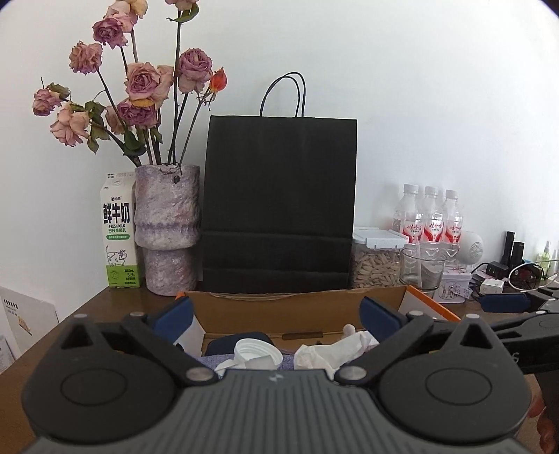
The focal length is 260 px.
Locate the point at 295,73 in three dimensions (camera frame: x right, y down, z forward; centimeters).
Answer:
(3.8, -34.1, 47.6)

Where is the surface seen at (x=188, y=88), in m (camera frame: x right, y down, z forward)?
(-0.133, -0.218, 0.331)

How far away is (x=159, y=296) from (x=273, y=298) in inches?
9.87

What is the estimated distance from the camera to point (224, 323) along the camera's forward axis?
13.12 inches

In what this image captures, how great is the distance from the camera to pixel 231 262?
0.443 metres

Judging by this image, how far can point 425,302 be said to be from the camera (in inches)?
12.24

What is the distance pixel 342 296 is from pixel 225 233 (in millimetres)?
217

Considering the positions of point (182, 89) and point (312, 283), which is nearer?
point (182, 89)

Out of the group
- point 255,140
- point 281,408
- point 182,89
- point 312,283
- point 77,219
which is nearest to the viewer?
point 281,408

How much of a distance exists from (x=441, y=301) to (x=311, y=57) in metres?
0.587

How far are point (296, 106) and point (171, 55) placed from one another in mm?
325

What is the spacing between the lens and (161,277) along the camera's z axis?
449 millimetres

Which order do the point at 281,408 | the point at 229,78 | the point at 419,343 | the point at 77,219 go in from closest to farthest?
the point at 281,408, the point at 419,343, the point at 229,78, the point at 77,219

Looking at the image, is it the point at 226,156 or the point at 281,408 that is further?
the point at 226,156

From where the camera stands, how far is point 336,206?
42.2 cm

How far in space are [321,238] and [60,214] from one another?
67.9cm

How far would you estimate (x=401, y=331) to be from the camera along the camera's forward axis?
79 millimetres

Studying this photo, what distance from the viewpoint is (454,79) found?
479mm

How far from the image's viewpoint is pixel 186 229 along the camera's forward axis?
0.441 m

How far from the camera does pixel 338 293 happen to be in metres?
0.343

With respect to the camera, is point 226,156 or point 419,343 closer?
point 419,343

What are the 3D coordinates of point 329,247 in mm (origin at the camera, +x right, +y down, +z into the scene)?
(89, 23, 437)

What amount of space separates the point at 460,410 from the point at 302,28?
665mm
